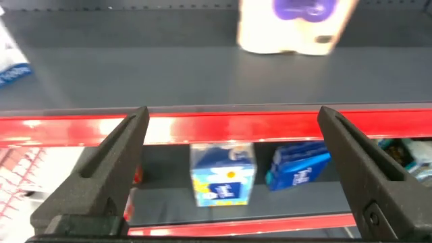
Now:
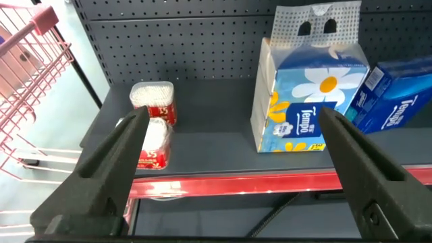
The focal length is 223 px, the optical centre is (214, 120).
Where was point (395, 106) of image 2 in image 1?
[295, 175]
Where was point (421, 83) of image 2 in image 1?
[308, 162]
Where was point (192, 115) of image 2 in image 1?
[153, 173]
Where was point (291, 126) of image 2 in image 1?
[215, 194]
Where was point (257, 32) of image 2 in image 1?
hidden
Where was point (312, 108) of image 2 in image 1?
[225, 185]
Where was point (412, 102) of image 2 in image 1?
[308, 170]
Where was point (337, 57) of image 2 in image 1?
[234, 159]
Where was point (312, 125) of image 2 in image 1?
[231, 193]
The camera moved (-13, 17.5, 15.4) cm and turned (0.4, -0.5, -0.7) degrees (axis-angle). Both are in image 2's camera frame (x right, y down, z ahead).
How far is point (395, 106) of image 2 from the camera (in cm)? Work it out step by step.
In image 1: (295, 175)
Lens distortion: small
Corrected for the turn = (295, 175) rotated by (-0.4, 0.5, 0.7) degrees = (297, 178)
Parallax in x = 297 - 395 = -98 px
Pixels from centre = 297 - 214 = 83 px
Depth = (focal length * move right - pixels from centre * move ahead) / parallax = (223 * (-13) - 83 * 15.4) / (-98) = (-2899 - 1278.2) / (-98) = -4177.2 / (-98) = 42.6 cm
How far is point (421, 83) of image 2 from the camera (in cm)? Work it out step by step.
In image 1: (308, 162)
Lens distortion: small
Corrected for the turn = (308, 162) rotated by (-0.4, 0.5, 0.7) degrees = (310, 165)
Parallax in x = 310 - 421 = -111 px
Pixels from centre = 310 - 214 = 96 px
Depth = (focal length * move right - pixels from centre * move ahead) / parallax = (223 * (-13) - 96 * 15.4) / (-111) = (-2899 - 1478.4) / (-111) = -4377.4 / (-111) = 39.4 cm
